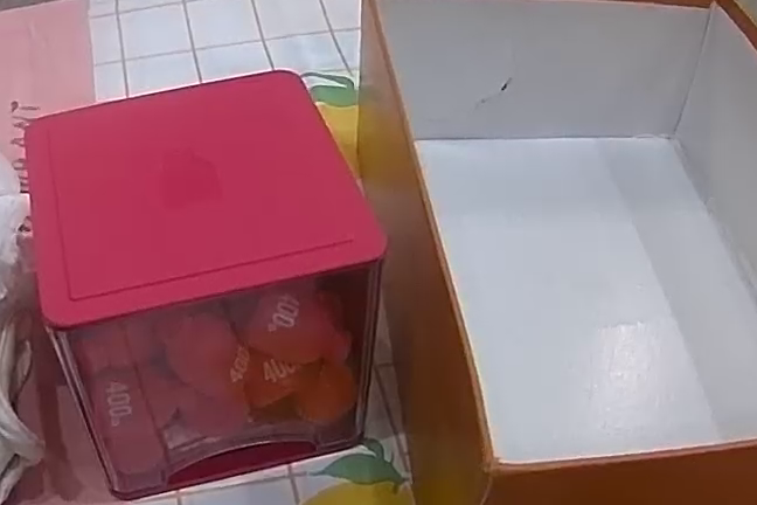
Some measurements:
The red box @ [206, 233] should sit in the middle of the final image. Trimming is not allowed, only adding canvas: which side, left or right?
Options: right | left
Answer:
left
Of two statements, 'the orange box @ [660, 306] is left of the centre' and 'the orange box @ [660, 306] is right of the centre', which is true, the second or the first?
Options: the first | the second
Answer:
the second
